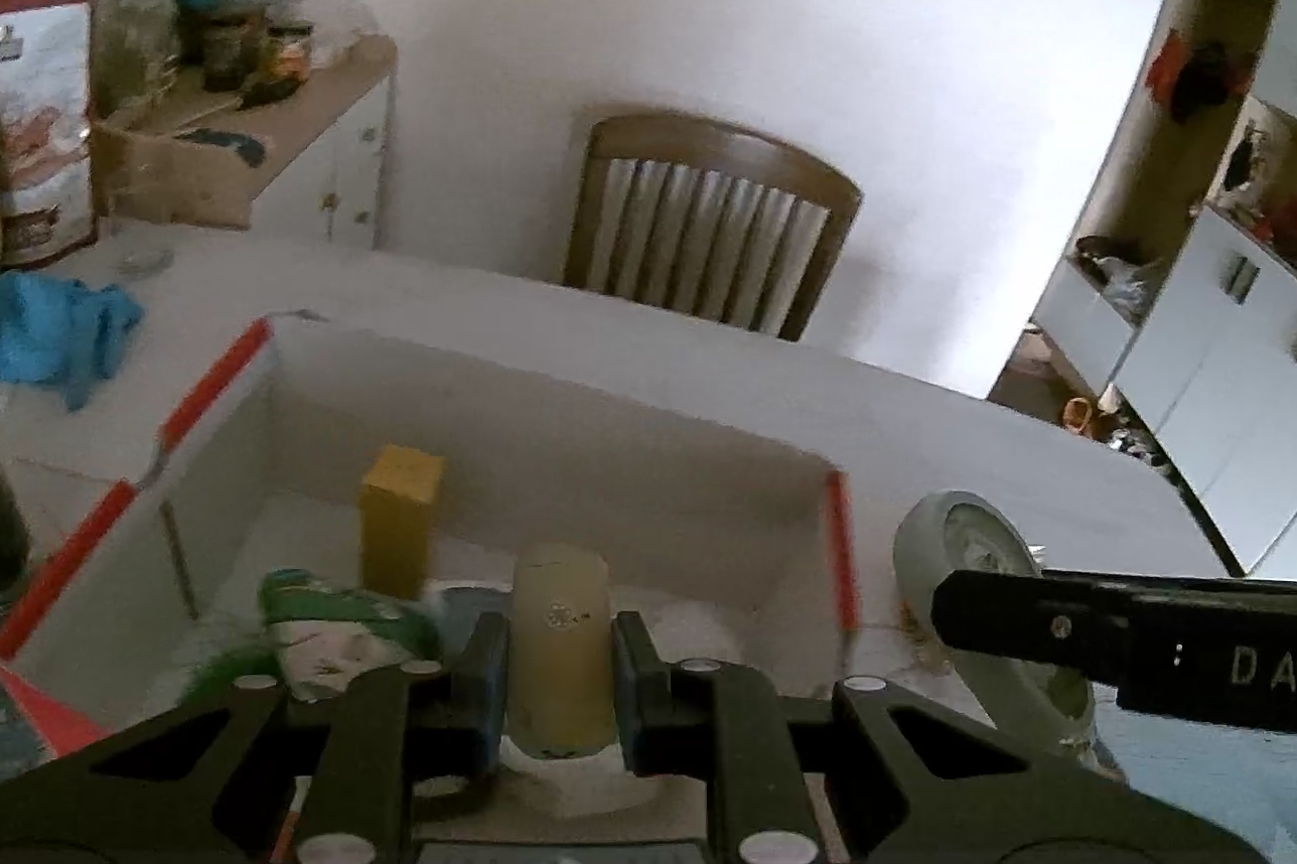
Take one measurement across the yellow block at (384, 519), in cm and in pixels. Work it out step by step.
True size ~ 3.4 cm
Endpoints: (358, 516), (434, 527)
Size in pixels = sqrt((434 - 358)**2 + (527 - 516)**2) = 77 px
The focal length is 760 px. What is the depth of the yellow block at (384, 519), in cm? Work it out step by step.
Depth = focal length * true size / size in pixels = 760 * 3.4 / 77 = 33.6 cm
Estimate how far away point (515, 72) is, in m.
1.079
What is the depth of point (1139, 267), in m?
2.246
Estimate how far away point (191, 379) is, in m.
0.446
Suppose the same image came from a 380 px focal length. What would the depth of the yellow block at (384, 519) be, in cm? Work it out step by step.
Depth = focal length * true size / size in pixels = 380 * 3.4 / 77 = 16.8 cm
